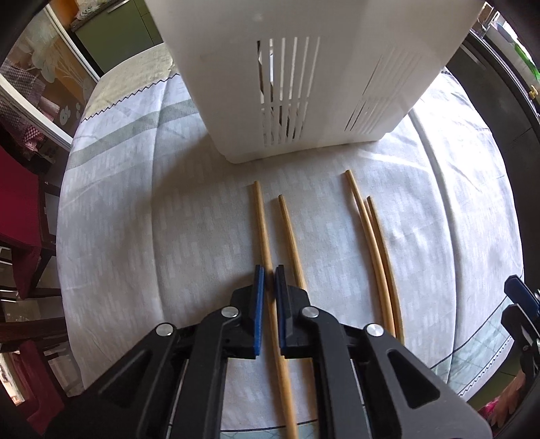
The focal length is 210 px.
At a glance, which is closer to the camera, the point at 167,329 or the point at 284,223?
the point at 167,329

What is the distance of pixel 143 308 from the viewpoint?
0.416ft

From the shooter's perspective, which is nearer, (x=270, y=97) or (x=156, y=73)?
(x=270, y=97)

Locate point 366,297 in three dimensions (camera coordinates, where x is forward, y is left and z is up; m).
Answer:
(0.126, -0.068, -0.053)

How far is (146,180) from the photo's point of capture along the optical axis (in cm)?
14.7

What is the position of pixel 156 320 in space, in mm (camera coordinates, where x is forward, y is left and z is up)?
(125, 83, -74)

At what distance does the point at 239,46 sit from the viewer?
0.052m

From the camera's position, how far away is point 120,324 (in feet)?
0.406

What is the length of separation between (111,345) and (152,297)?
0.251 ft

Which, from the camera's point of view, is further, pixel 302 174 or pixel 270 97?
pixel 302 174

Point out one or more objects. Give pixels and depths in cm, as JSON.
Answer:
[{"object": "white slotted utensil holder", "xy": [314, 78], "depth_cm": 7.4}]

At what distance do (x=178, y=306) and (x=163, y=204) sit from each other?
75mm

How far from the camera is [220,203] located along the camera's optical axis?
141 mm

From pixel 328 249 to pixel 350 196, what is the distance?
0.136 feet

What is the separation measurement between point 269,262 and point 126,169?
0.483ft

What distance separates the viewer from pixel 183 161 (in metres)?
0.149

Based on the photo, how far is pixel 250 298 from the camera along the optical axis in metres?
0.094

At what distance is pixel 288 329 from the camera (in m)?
0.074
